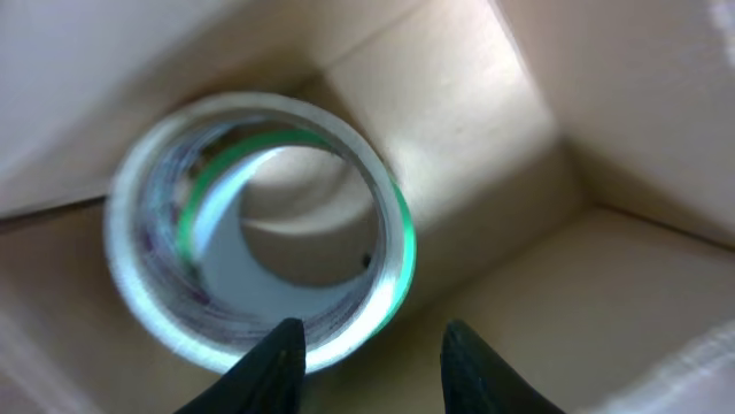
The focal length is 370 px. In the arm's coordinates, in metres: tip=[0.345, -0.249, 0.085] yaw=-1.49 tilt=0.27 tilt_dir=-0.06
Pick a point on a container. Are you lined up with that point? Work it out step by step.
Container: at (643, 276)
Spot straight below the gripper: (364, 302)
Error right in the image ≈ 0.099 m
Error up in the image ≈ 0.003 m
Image right, in the arm's axes = (cos(yaw), sin(yaw)) = (cos(-1.49), sin(-1.49)) = (0.081, -0.997)
Image up, in the arm's axes = (-sin(yaw), cos(yaw)) = (0.997, 0.081)
Move = error right × image right + error up × image up = 0.099 × (0.081, -0.997) + 0.003 × (0.997, 0.081) = (0.011, -0.098) m
Target = tip + move = (0.345, -0.249) + (0.011, -0.098) = (0.356, -0.347) m
Length of the move = √(0.011² + (-0.098)²) = 0.099 m
Lined up (within 0.02 m)? 0.099 ≥ 0.02, so no
